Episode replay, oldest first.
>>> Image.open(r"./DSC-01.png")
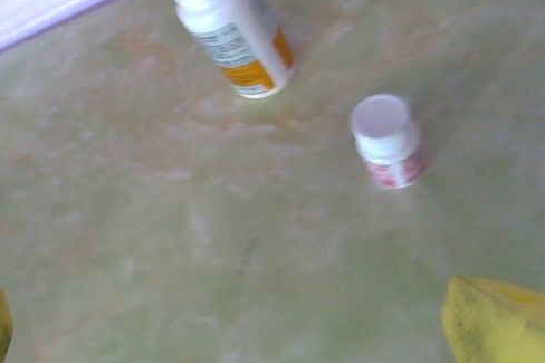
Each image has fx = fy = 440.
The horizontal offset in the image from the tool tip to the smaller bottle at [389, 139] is 7.6 cm to the right.
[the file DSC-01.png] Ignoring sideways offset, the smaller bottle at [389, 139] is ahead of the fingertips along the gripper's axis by 10.8 cm.
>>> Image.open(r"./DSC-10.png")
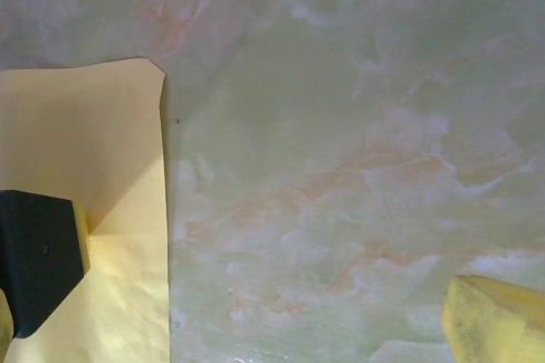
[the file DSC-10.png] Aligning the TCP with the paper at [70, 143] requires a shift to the left.
